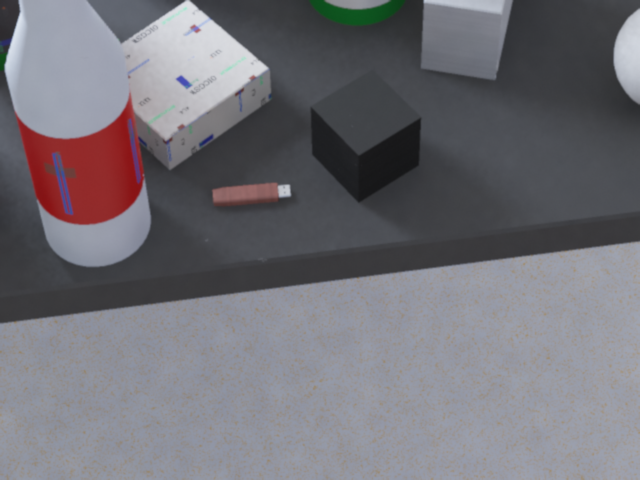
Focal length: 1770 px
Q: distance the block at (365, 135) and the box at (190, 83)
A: 4.5 inches.
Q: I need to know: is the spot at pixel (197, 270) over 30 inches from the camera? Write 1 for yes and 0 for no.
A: 1
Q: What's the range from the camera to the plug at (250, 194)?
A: 39.7 inches.
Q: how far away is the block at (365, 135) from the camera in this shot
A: 38.7 inches.
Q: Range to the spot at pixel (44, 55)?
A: 33.8 inches.
